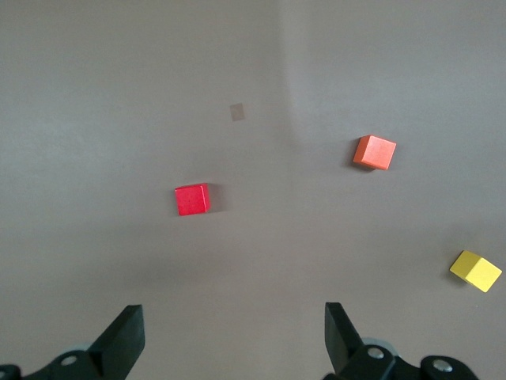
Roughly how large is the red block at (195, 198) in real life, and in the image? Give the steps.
Real size ≈ 5.8 cm
Opposite edges: (176, 201), (209, 197)
Apparent size = √((209 − 176)² + (201 − 197)²) = 33 px
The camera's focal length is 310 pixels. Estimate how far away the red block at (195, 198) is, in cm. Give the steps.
Depth = focal length × real size ÷ apparent size = 310 × 5.8 ÷ 33 = 54.5 cm
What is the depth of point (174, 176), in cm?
57.9
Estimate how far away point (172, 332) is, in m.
0.612
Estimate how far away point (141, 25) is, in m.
0.548
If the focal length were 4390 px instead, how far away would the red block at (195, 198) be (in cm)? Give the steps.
Depth = focal length × real size ÷ apparent size = 4390 × 5.8 ÷ 33 = 771.6 cm
